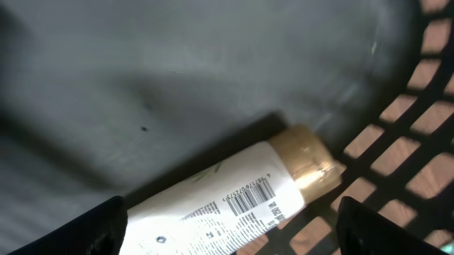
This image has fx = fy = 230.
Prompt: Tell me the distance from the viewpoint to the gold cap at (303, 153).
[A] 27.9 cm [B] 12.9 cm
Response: B

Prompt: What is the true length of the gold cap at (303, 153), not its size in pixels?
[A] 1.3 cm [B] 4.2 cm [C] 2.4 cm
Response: B

